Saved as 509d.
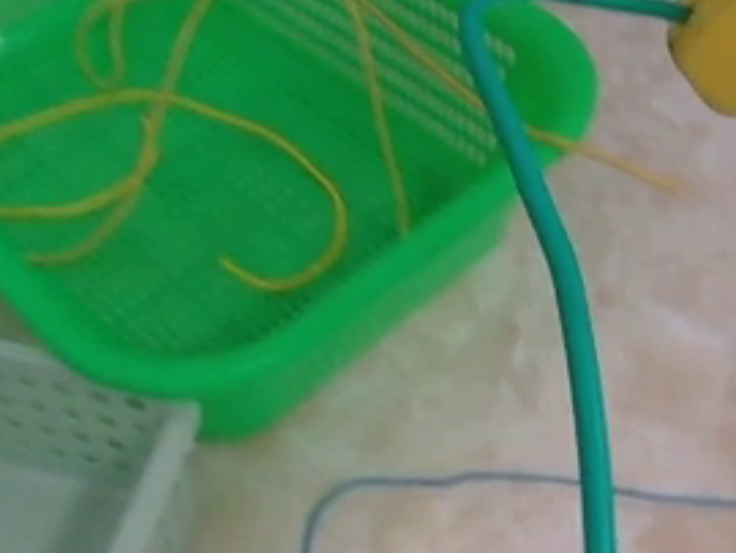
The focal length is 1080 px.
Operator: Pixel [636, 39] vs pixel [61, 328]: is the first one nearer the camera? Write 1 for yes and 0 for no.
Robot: 0
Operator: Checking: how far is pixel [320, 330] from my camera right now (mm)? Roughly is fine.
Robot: 382
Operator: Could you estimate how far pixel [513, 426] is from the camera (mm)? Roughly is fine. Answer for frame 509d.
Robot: 463
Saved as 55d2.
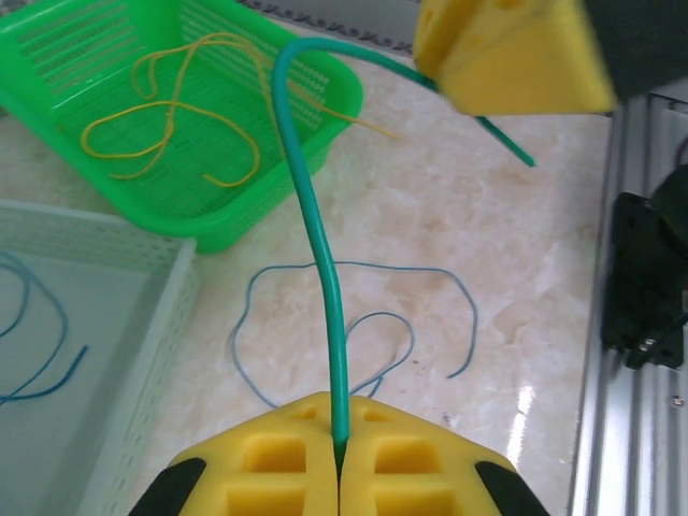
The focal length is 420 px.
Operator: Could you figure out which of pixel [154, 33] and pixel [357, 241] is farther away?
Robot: pixel [154, 33]
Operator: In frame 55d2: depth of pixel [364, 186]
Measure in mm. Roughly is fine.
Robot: 481
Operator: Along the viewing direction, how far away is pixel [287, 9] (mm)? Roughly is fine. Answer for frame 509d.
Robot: 607
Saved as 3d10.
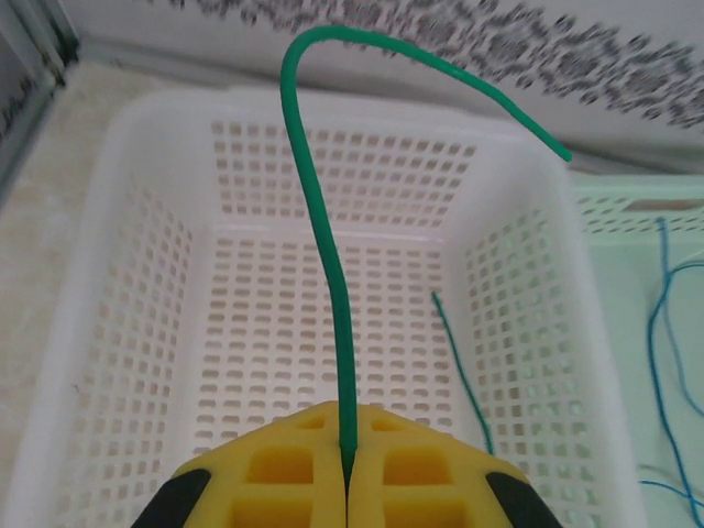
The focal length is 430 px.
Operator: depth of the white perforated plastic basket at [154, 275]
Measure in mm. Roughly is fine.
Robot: 261
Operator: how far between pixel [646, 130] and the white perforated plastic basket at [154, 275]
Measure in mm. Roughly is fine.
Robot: 436
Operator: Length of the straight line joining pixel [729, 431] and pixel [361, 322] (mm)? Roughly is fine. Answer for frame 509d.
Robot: 175
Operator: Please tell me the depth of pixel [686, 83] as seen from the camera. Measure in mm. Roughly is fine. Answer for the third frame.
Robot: 346
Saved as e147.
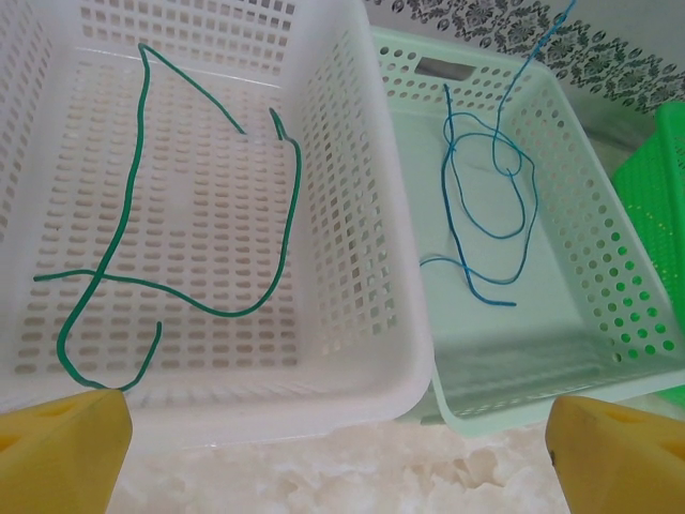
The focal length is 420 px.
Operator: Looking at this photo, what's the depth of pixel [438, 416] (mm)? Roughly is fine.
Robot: 248
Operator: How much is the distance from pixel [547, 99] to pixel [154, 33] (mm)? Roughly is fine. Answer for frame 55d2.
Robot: 598
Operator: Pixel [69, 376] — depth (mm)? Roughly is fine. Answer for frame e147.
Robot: 248
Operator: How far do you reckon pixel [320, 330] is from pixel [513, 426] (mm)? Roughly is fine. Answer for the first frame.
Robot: 122
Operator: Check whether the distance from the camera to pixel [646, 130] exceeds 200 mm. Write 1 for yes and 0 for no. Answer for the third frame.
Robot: 1
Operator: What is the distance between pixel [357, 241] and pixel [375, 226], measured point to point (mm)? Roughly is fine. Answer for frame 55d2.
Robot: 28
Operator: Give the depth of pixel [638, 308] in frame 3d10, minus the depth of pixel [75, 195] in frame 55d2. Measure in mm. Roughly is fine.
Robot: -108
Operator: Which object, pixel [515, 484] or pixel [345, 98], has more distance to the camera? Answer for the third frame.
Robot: pixel [345, 98]
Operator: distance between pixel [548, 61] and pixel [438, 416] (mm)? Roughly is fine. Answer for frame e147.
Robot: 490
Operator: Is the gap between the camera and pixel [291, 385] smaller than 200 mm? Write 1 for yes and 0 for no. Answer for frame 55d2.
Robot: 0
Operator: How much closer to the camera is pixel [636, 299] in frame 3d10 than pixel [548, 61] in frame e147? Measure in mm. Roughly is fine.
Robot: 177
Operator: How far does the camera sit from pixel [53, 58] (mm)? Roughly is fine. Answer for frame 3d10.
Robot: 385
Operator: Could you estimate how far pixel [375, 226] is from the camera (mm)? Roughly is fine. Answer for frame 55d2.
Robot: 453
